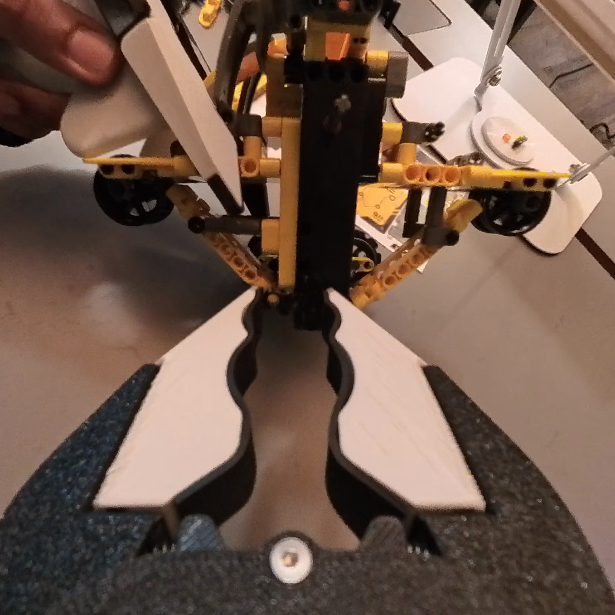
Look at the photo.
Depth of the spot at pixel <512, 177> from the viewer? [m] 0.155 metres from the camera.
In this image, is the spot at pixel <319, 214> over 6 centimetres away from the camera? Yep
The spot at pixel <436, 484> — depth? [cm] Depth: 6.5 centimetres.
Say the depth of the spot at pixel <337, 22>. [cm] That's 12.2 centimetres.
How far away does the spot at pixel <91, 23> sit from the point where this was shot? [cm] That's 13.3 centimetres.
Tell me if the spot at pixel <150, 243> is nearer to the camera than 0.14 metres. Nope
